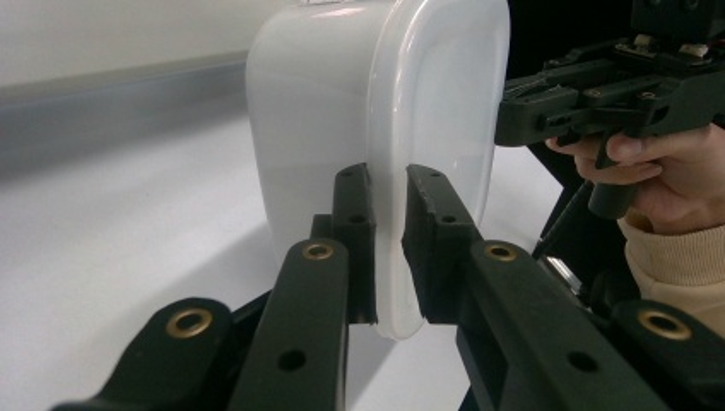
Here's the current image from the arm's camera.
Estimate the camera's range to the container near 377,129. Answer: 119 millimetres
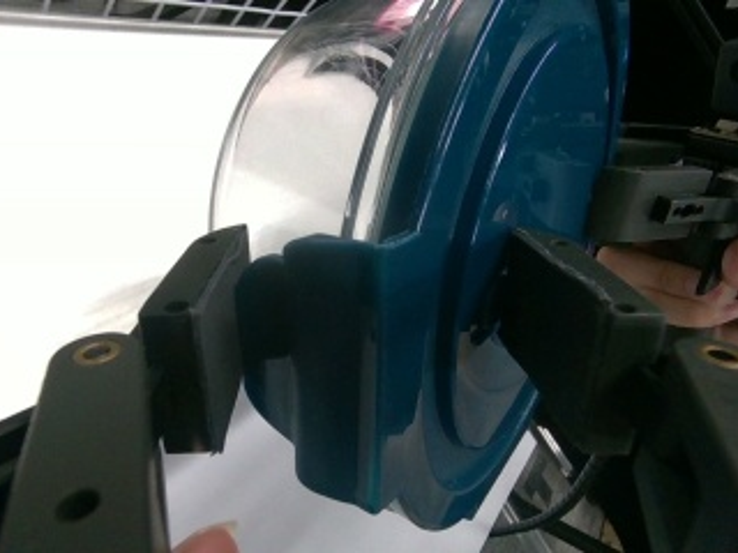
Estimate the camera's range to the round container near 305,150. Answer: 126 millimetres
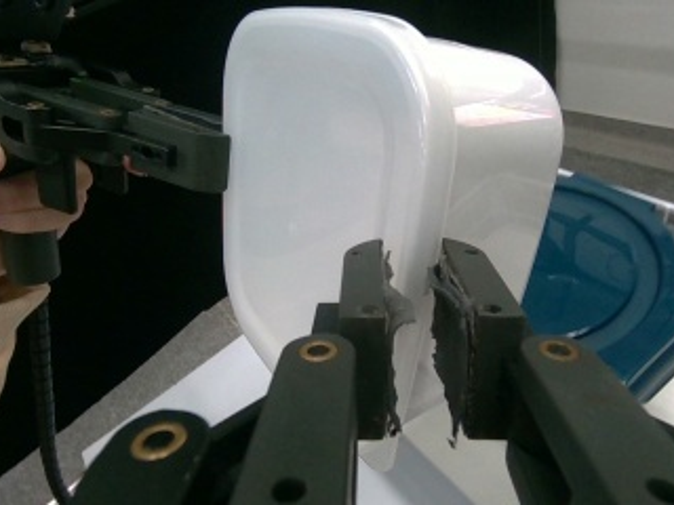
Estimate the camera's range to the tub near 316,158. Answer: 144 millimetres
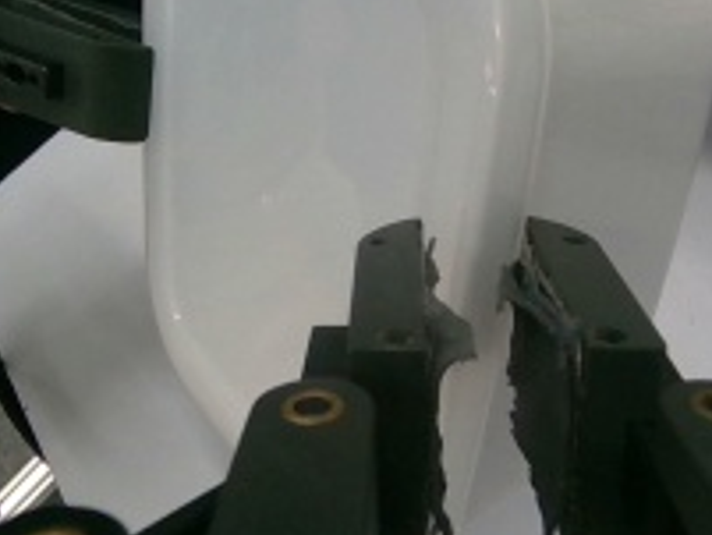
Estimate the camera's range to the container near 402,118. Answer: 112 millimetres
